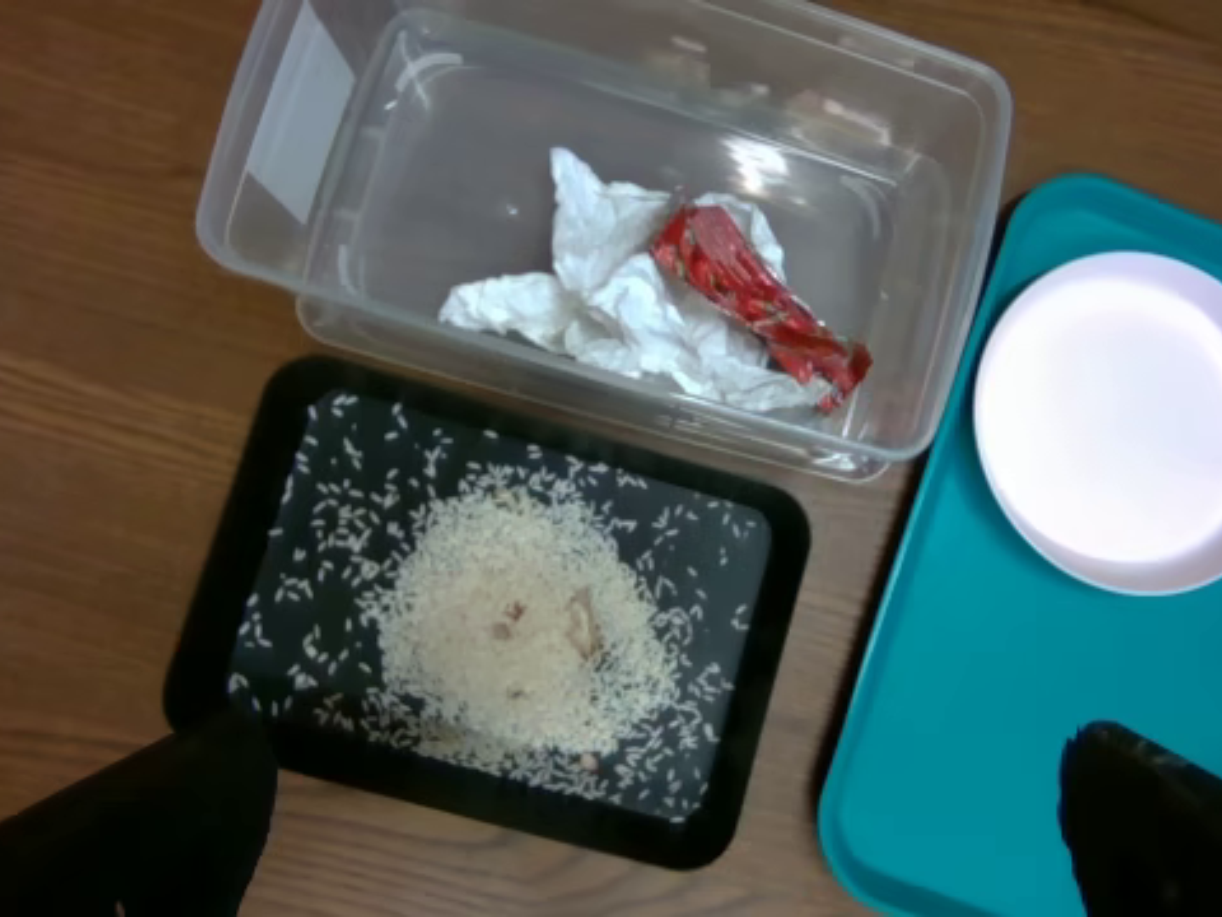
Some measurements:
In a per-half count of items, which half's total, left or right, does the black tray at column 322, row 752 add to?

left

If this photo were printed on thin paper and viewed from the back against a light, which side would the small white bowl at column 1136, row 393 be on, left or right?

left

